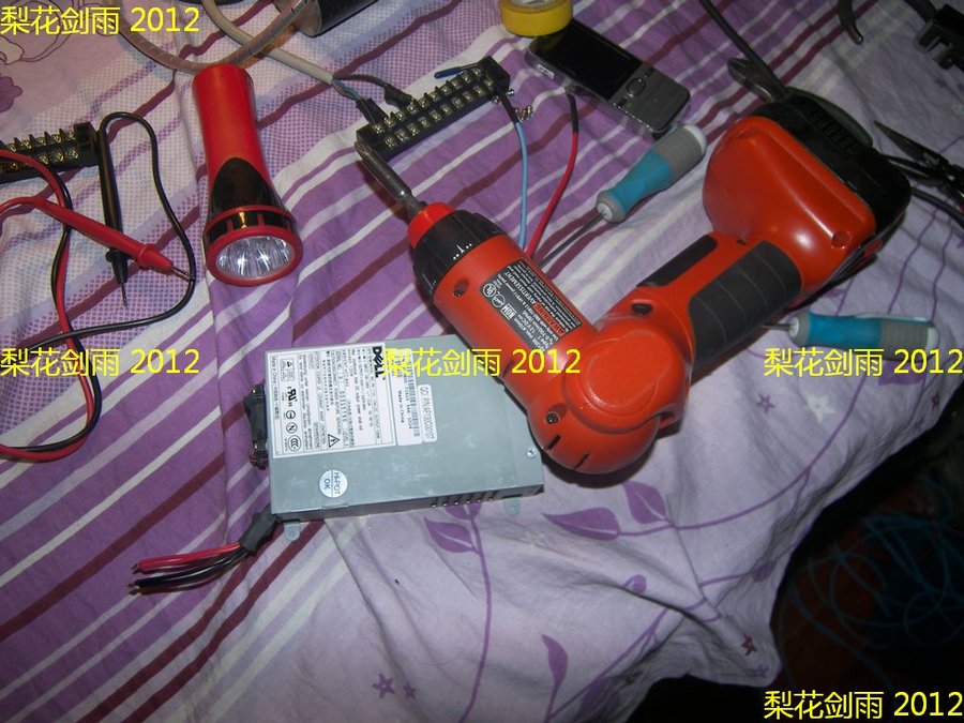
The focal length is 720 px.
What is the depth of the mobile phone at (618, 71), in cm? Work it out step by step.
Edges: (536, 38), (675, 122)
Physical span parallel to the image plane ≈ 11.1 cm
Apparent span = √((675 - 536)² + (122 - 38)²) = 162 px
Distance = focal length · physical span / apparent span = 720 · 11.1 / 162 = 49.3 cm
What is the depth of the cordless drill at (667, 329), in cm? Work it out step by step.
Edges: (367, 171), (901, 175)
Physical span parallel to the image plane ≈ 32.3 cm
Apparent span = √((901 - 367)² + (175 - 171)²) = 534 px
Distance = focal length · physical span / apparent span = 720 · 32.3 / 534 = 43.6 cm
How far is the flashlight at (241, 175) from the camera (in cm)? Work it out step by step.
Edges: (199, 72), (263, 284)
Physical span parallel to the image plane ≈ 13.2 cm
Apparent span = √((263 - 199)² + (284 - 72)²) = 221 px
Distance = focal length · physical span / apparent span = 720 · 13.2 / 221 = 43.0 cm
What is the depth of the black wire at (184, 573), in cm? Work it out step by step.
Edges: (130, 589), (250, 554)
Physical span parallel to the image plane ≈ 6.3 cm
Apparent span = √((250 - 130)² + (589 - 554)²) = 125 px
Distance = focal length · physical span / apparent span = 720 · 6.3 / 125 = 36.3 cm
